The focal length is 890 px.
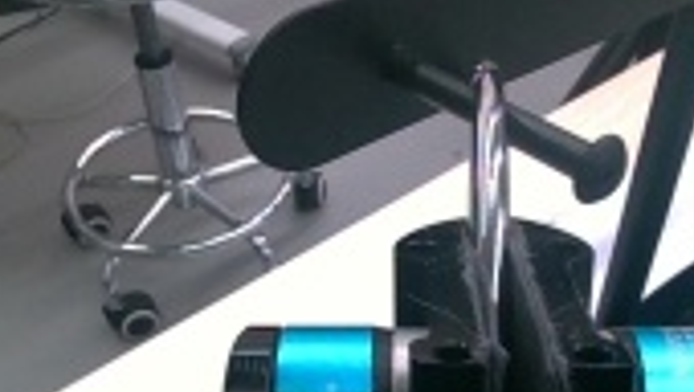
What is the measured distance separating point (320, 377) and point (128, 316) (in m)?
1.156

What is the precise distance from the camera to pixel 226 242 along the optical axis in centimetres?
130.8

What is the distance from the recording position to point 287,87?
0.421ft

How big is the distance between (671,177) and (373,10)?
0.408 feet

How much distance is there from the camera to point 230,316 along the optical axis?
37.4 centimetres

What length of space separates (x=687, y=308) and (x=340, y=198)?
3.683ft

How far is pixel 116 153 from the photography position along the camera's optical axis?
1.517 meters

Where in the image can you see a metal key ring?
(487, 169)

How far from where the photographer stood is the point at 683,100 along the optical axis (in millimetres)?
210

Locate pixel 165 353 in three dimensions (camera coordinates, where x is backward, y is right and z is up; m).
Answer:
(-0.359, -0.073, -0.064)

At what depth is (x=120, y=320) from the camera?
1198mm

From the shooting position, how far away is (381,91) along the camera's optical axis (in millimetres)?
137

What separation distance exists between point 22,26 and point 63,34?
100 mm

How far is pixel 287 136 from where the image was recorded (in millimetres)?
132

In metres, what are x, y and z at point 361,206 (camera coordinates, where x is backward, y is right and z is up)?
(-1.418, 0.025, -0.018)
